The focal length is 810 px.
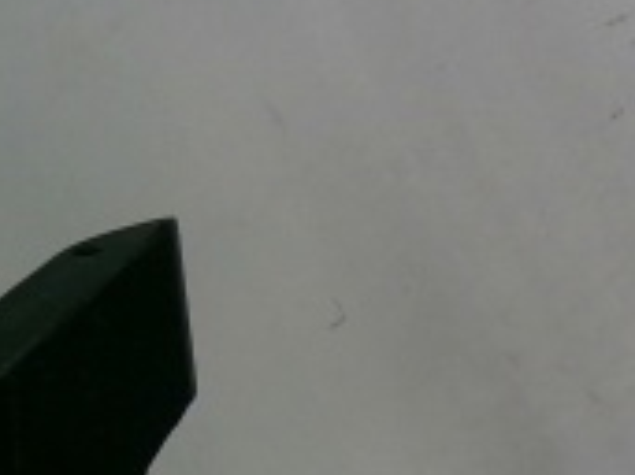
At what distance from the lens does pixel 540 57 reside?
24.7 centimetres

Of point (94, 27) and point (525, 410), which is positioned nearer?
point (525, 410)

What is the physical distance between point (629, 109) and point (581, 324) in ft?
0.23

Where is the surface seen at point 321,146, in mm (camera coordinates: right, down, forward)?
(2, -28, 251)

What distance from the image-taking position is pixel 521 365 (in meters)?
0.24

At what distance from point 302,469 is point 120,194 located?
0.319 feet

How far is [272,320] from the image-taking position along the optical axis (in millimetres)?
247

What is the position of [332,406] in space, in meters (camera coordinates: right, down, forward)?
(0.005, 0.050, 0.242)

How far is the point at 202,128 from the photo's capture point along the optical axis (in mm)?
254

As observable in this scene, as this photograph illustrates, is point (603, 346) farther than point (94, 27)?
No

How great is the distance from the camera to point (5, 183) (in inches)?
10.16

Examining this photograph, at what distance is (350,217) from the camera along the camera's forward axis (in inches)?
9.75

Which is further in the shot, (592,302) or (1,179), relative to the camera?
(1,179)

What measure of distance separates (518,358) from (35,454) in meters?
0.19

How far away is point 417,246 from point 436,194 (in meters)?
0.02

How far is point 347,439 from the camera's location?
24.1 centimetres

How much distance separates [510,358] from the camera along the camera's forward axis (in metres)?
0.24

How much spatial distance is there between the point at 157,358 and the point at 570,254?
17.5 centimetres

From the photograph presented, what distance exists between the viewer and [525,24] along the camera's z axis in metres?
0.25

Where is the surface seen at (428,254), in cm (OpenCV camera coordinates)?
(3.4, 0.5, 24.4)
